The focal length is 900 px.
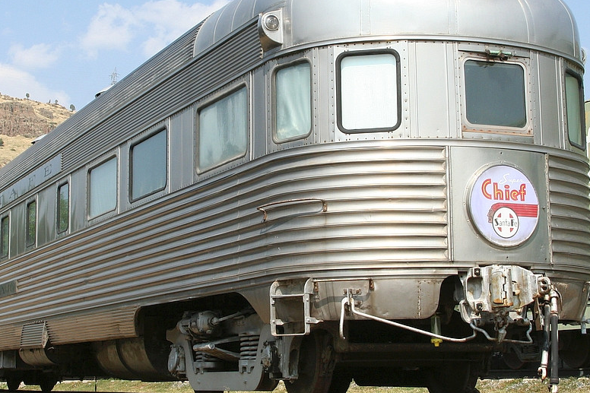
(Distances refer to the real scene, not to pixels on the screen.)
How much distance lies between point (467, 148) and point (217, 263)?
8.15 feet

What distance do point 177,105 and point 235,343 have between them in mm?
2517

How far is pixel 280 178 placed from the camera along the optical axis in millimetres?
7470

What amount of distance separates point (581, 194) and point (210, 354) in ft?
12.3

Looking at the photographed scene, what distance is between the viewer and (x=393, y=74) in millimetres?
7397

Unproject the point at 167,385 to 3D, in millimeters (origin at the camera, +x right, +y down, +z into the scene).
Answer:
(-2733, 4065, 19139)

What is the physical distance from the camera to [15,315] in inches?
525

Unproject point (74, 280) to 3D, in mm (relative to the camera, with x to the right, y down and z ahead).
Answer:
(-2790, 1066, 11219)

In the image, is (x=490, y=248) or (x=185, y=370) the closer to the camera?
(x=490, y=248)

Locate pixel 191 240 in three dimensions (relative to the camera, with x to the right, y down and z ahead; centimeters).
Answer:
(-100, 42, 860)

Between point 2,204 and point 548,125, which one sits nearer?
point 548,125

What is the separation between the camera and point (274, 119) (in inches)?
304

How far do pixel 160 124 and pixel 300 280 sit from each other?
10.2 feet

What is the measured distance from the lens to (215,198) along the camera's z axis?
8.29 m

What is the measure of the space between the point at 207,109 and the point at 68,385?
622 inches

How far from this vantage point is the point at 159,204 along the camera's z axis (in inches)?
365

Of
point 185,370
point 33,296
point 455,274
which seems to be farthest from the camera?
point 33,296

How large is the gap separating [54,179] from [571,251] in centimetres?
754

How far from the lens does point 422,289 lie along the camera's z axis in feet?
22.8

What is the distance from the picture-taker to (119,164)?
34.0ft

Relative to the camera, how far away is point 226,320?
859cm

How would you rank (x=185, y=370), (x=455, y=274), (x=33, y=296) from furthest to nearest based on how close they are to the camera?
1. (x=33, y=296)
2. (x=185, y=370)
3. (x=455, y=274)

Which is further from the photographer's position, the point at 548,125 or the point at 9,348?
the point at 9,348
